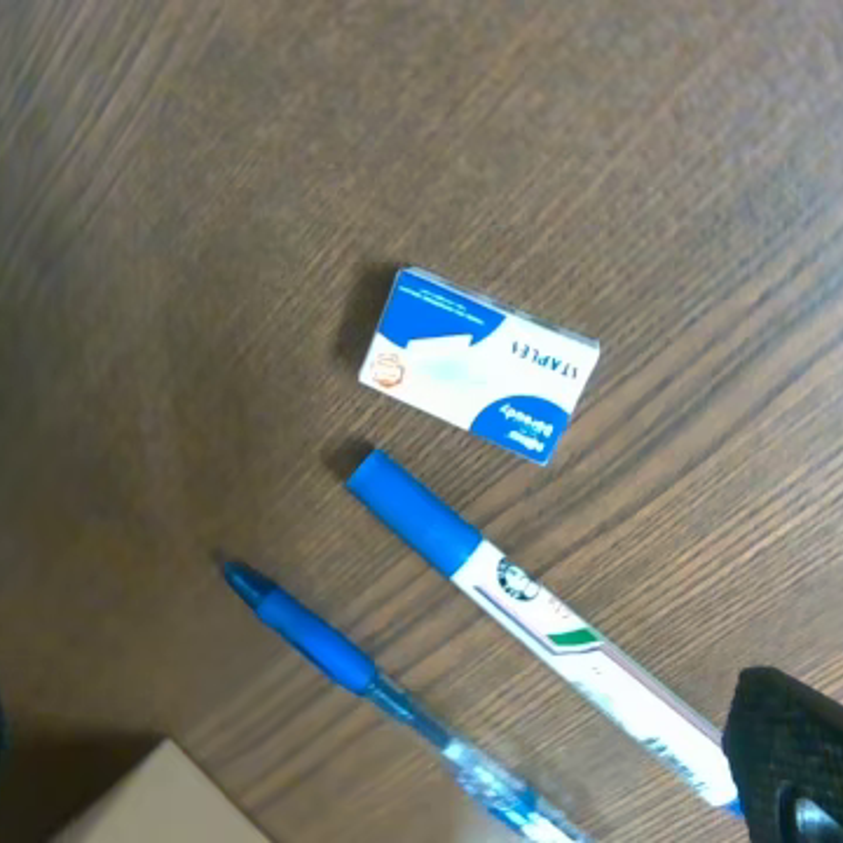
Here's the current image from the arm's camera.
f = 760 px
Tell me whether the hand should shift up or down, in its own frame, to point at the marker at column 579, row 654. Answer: down
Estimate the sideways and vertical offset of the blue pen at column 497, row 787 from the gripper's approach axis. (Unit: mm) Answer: right 38 millimetres, down 123 millimetres
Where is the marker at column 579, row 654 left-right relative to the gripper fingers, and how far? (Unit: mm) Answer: right 55 millimetres
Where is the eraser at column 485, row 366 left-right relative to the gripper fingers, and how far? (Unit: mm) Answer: right 28 millimetres
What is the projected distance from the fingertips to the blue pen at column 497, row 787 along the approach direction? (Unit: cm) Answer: 9 centimetres
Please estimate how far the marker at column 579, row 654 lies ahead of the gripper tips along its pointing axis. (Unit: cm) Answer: 8 centimetres
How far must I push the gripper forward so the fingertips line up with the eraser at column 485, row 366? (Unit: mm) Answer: 101 millimetres
